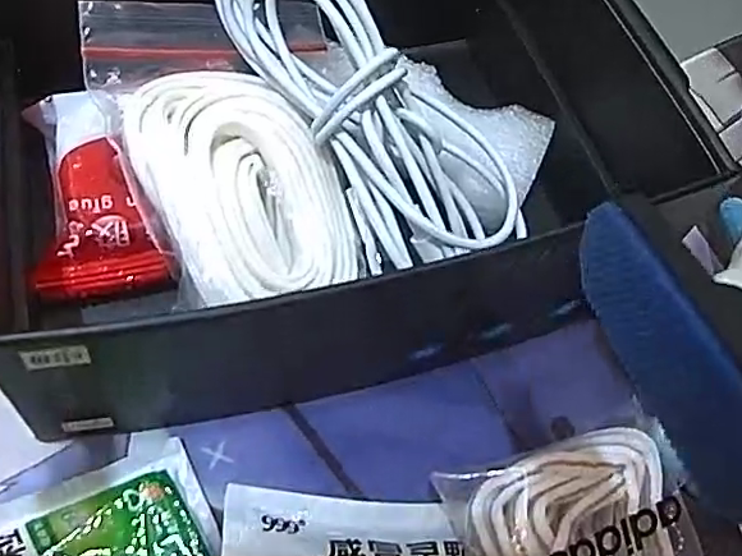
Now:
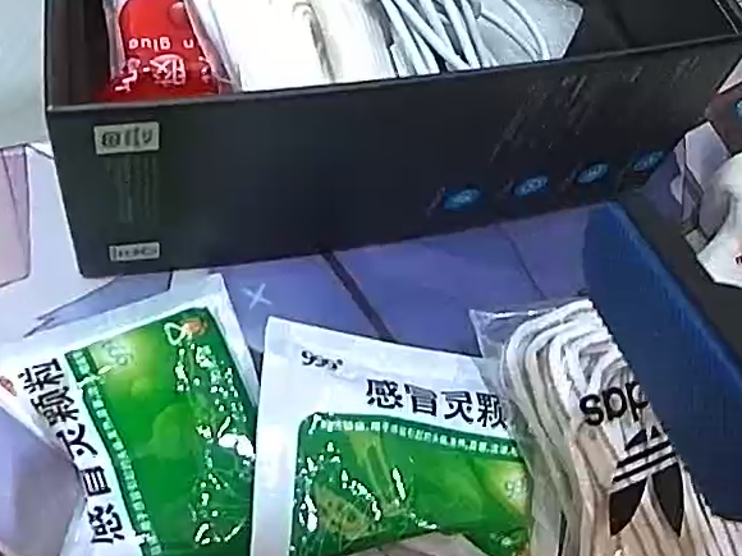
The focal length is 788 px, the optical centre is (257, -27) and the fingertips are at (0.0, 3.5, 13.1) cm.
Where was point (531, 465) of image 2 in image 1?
out of view
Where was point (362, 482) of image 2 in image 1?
out of view
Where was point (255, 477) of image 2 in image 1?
out of view
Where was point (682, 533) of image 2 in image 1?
out of view
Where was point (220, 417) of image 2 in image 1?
out of view
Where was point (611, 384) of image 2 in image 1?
[579, 536]
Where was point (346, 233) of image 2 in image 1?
[305, 390]
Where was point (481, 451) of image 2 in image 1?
out of view
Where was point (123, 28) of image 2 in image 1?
[63, 186]
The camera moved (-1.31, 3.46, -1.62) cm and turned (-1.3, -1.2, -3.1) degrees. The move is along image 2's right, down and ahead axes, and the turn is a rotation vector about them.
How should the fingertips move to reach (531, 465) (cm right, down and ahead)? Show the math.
In image 1: out of view, so can't triangulate
Estimated depth ≈ 15.7 cm
Right of the camera ≈ 6.7 cm
Down from the camera ≈ 12.1 cm
From the fingertips = (right, down, depth) - fingertips = (6.7, 12.1, 15.7) - (0.0, 3.5, 13.1) = (6.7, 8.6, 2.6) cm
Between the fingers? no
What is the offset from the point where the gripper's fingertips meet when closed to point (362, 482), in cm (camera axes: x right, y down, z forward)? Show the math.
In image 1: out of view, so can't triangulate
Estimated depth ≈ 14.7 cm
Right of the camera ≈ 2.3 cm
Down from the camera ≈ 11.3 cm
From the fingertips = (right, down, depth) - fingertips = (2.3, 11.3, 14.7) - (0.0, 3.5, 13.1) = (2.3, 7.8, 1.6) cm
Between the fingers? no
